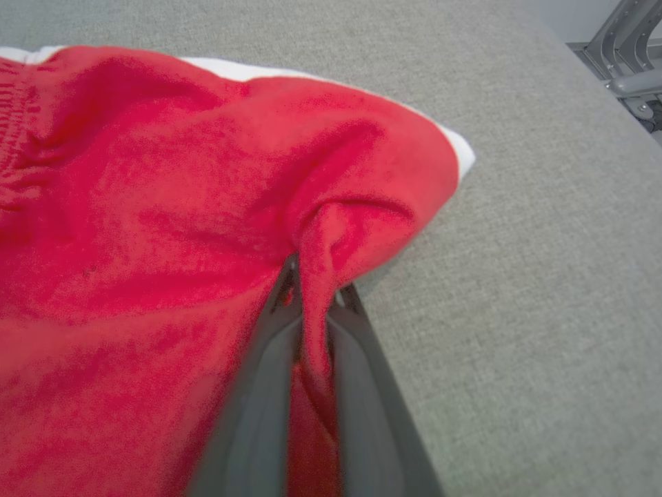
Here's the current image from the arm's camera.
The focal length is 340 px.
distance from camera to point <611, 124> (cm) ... 15.8
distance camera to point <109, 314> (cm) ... 10.2
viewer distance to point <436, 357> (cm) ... 10.8
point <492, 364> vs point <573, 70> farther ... point <573, 70>
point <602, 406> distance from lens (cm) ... 10.7
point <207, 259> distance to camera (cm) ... 10.6
